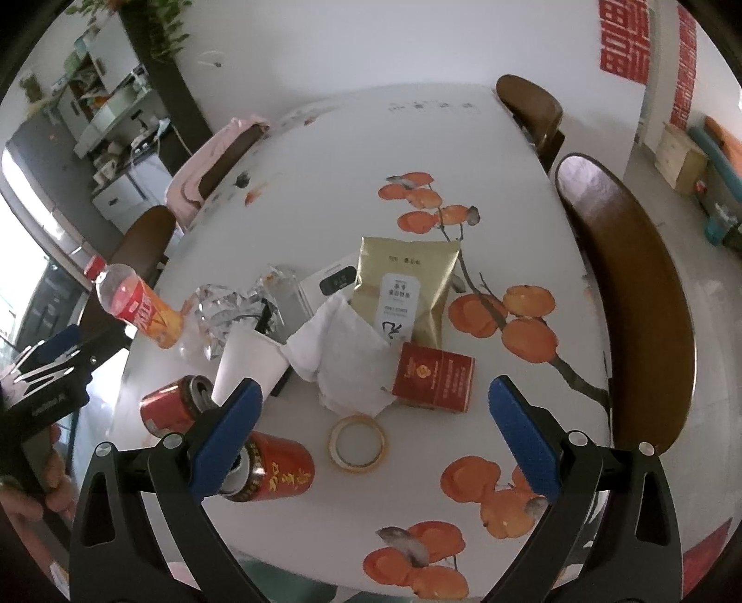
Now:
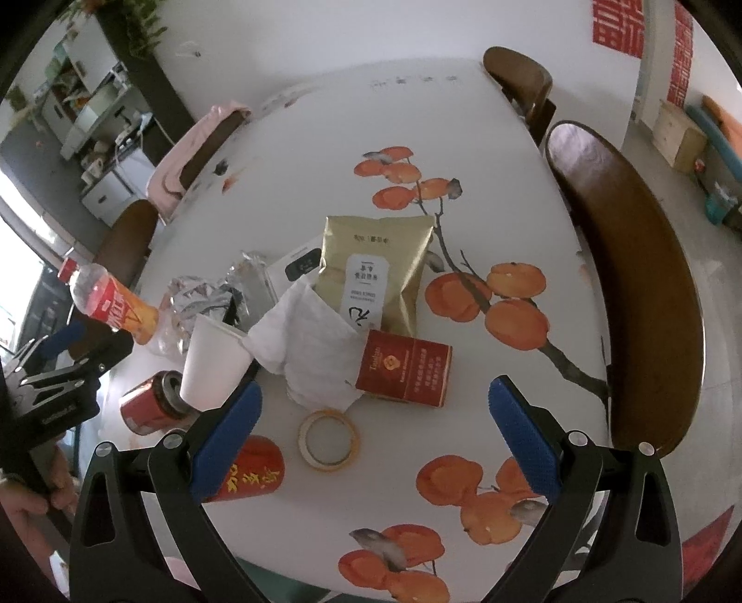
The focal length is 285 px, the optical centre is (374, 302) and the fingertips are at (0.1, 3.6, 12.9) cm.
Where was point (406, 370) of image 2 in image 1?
[436, 378]
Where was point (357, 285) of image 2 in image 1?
[390, 301]
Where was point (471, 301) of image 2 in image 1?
[489, 319]
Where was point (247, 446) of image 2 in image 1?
[282, 449]
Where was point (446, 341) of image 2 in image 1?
[469, 353]
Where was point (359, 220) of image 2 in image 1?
[392, 242]
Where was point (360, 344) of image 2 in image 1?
[392, 355]
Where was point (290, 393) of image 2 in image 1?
[321, 399]
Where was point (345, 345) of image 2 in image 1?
[377, 356]
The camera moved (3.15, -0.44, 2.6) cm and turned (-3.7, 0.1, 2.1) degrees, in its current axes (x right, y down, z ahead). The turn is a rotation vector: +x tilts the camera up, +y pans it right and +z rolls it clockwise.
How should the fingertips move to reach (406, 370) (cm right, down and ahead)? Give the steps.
Match in image 1: (436, 378)
Lens distortion: too large to triangulate
Estimated depth ≈ 22.3 cm
Right of the camera = (x - centre x) × depth / focal length = (406 - 374) × 22.3 / 285 = 2.5 cm
Down from the camera = (y - centre y) × depth / focal length = (370 - 302) × 22.3 / 285 = 5.3 cm
From the fingertips = (right, down, depth) - fingertips = (2.5, 5.3, 22.3) - (0.1, 3.6, 12.9) = (2.4, 1.7, 9.4) cm
Is that point where the fingertips would close? no
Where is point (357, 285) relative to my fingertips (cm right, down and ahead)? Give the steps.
Match in image 1: (390, 301)
Lens distortion: small
Corrected for the turn = (390, 301) rotated by (3.7, -0.1, -2.1) degrees = (389, 282)
Parallax in x = 389 - 357 = 32 px
Pixels from centre = 389 - 374 = 15 px
Depth = (focal length × move right - pixels from centre × move ahead) / parallax = (285 × 3.15 - 15 × 2.6) / 32 = (897.75 - 39) / 32 = 858.75 / 32 = 26.8 cm
Right of the camera = (x - centre x) × depth / focal length = (357 - 374) × 26.8 / 285 = -1.6 cm
Down from the camera = (y - centre y) × depth / focal length = (285 - 302) × 26.8 / 285 = -1.6 cm
From the fingertips = (right, down, depth) - fingertips = (-1.6, -1.6, 26.8) - (0.1, 3.6, 12.9) = (-1.7, -5.2, 13.9) cm
Is that point where the fingertips would close? no
